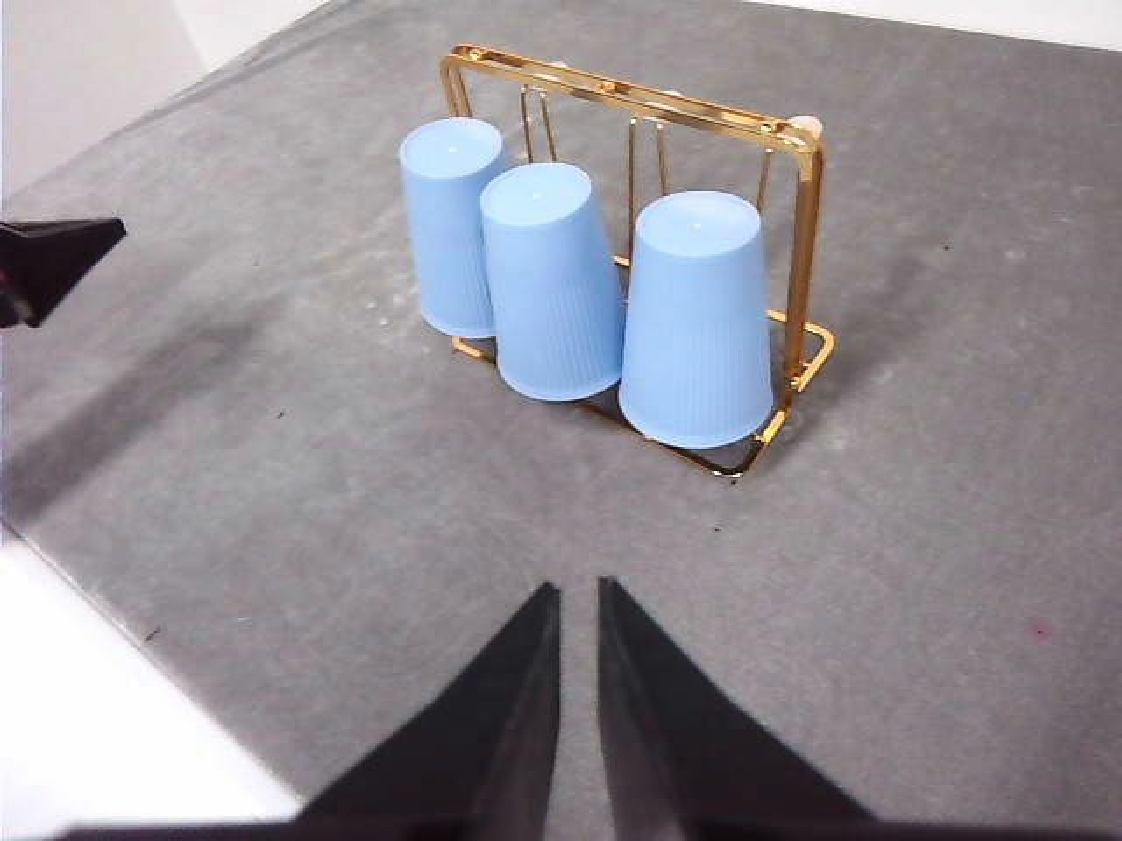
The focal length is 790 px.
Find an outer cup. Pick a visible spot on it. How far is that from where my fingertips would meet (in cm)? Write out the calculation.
Where the fingertips would meet: at (581, 607), depth ≈ 12.3 cm
Outer cup: at (695, 389), depth ≈ 37.1 cm
Forward = object depth − fingertip depth = 37.1 − 12.3 = 24.8 cm
Right of the fingertips ≈ 5.5 cm
Down from the fingertips ≈ -4.3 cm
Distance = √(forward² + right² + down²) = √(24.8² + 5.5² + (-4.3)²) = 25.8 cm
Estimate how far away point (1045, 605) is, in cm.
36.9
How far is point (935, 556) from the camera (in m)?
0.393
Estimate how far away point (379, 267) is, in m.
0.616
